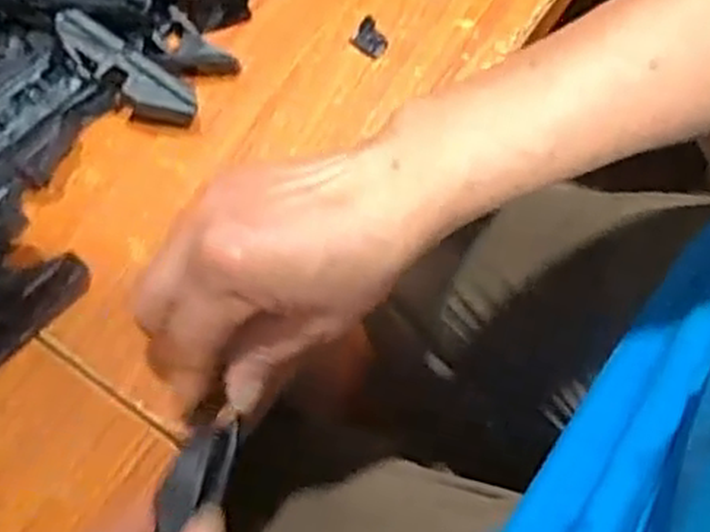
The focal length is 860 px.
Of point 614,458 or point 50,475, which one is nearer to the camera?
point 50,475

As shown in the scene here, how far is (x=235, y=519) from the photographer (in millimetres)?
608

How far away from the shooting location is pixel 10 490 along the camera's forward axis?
1.284 feet

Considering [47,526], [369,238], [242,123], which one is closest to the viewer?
[369,238]

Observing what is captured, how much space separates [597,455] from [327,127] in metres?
0.227

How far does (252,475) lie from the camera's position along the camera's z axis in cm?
62.6

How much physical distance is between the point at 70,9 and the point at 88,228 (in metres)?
0.101

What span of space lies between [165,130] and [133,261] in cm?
6.7

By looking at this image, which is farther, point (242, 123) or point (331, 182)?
point (242, 123)

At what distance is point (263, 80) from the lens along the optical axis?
43.3 cm

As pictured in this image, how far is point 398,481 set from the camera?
0.526m

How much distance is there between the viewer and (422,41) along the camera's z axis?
426 millimetres

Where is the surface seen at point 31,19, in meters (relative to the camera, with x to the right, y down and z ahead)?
(-0.154, -0.118, 0.426)

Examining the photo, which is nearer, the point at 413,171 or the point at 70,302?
the point at 413,171

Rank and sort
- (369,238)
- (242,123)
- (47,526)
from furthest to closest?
(242,123), (47,526), (369,238)

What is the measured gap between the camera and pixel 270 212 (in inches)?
12.65

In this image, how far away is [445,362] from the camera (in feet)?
2.200

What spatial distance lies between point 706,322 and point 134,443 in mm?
310

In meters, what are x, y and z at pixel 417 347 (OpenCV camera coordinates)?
(0.050, 0.064, 0.674)

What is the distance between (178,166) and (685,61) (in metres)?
0.237

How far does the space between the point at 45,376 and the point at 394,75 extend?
216 millimetres

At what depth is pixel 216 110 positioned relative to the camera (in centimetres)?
43.0

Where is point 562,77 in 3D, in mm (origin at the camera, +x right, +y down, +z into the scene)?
(79, -72, 321)
